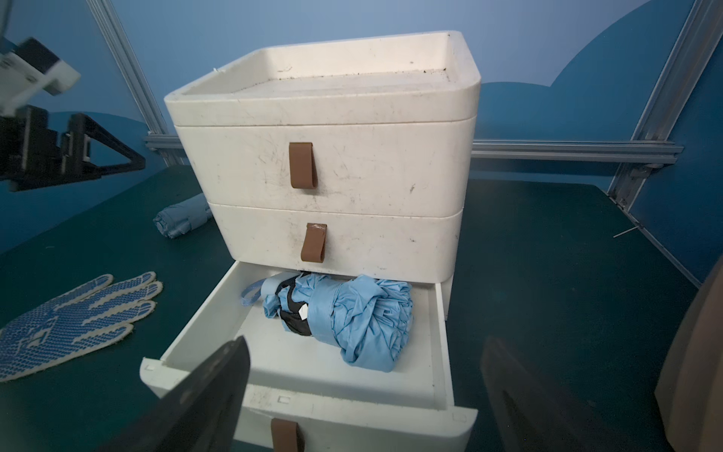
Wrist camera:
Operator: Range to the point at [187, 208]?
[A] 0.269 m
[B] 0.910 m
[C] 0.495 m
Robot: C
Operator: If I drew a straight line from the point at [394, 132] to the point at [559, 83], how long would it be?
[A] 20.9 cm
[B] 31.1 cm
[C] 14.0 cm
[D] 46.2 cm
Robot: D
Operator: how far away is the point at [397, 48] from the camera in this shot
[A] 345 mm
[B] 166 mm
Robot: A
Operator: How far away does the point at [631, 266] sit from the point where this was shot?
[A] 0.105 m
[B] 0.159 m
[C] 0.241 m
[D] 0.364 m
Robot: D
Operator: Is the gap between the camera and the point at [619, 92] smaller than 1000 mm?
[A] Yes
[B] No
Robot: A
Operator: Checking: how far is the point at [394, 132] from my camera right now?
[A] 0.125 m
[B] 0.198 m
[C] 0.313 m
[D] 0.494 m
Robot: B
